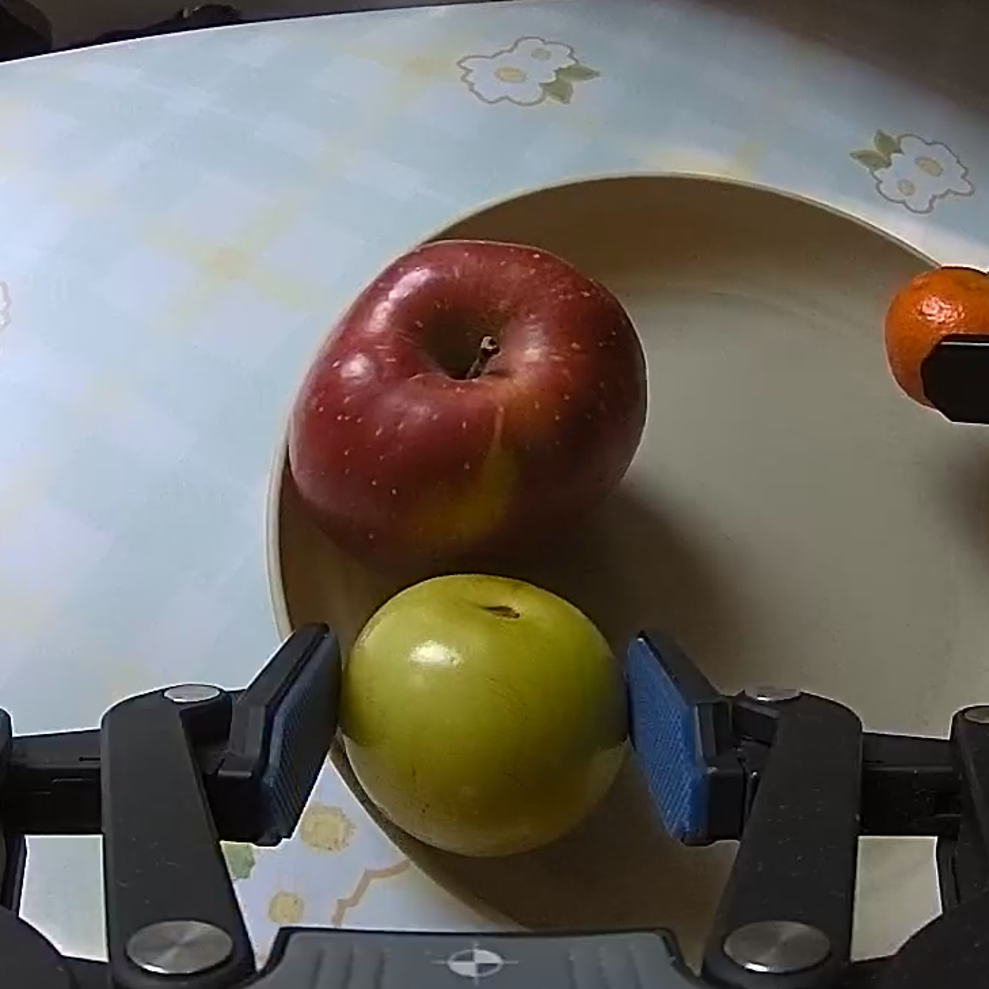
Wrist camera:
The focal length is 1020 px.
Is there more horizontal room between the tangerine at x=953, y=301 and the left edge of the photo than between it and the right edge?
[a] yes
[b] no
Answer: [a]
If the image were flipped only top to bottom, which side of the green apple at x=485, y=699 would the tangerine at x=953, y=301 be on, left or right?
[a] left
[b] right
Answer: [b]
Which way should the gripper drift, right or left, to steer clear of the beige plate at x=832, y=540?
[a] left
[b] right
Answer: [a]
